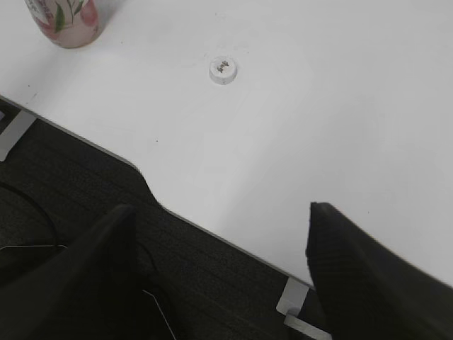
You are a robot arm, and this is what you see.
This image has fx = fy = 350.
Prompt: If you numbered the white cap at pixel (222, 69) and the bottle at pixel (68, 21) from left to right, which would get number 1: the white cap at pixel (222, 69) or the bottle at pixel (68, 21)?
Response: the bottle

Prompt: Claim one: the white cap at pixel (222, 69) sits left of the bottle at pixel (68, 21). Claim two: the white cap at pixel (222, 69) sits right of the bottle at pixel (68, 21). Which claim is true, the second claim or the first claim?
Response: the second claim

